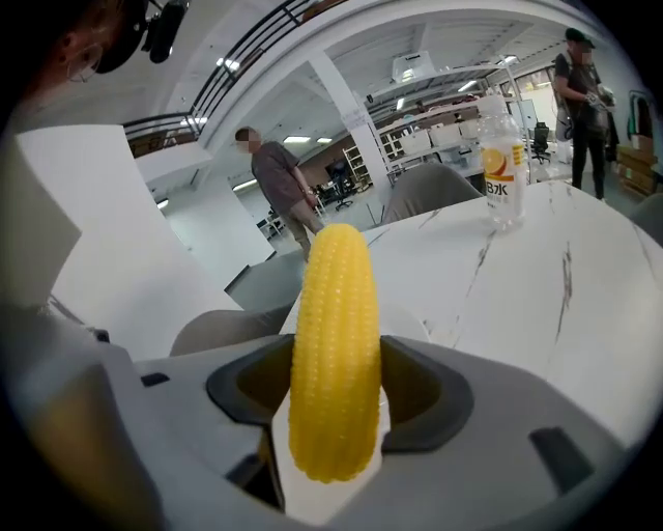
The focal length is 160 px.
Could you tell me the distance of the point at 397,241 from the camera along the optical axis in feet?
1.000

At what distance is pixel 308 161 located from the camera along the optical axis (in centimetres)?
506.1

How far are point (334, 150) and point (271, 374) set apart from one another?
619.3 cm

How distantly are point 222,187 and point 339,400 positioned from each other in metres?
4.851

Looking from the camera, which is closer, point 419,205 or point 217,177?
point 419,205

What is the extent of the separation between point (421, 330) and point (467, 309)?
0.058 m

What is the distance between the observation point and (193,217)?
268.8 cm

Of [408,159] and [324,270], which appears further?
[408,159]

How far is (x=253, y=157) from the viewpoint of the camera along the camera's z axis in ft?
3.907

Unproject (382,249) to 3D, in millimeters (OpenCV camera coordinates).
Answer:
(93, -23, 303)

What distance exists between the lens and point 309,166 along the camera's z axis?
5131 millimetres

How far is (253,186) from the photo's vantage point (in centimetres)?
462.8

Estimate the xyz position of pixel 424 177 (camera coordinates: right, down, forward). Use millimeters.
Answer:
(360, -340, 547)

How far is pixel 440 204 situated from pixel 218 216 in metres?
4.302

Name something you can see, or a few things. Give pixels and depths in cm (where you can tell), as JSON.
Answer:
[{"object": "plate", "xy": [407, 320], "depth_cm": 16.5}, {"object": "yellow corn cob", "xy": [334, 354], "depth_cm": 8.9}, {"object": "plastic drink bottle", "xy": [500, 171]}]

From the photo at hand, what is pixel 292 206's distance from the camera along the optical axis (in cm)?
137.6

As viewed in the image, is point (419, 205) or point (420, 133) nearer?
point (419, 205)

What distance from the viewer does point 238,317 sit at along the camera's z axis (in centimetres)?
43.9
